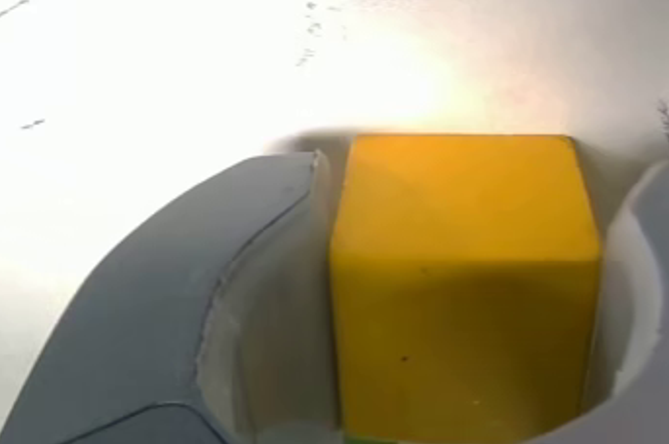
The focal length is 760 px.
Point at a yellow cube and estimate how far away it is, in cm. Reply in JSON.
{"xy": [467, 238], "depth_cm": 11.2}
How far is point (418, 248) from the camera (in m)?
0.111
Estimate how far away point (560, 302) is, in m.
0.109
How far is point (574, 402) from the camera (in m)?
0.117
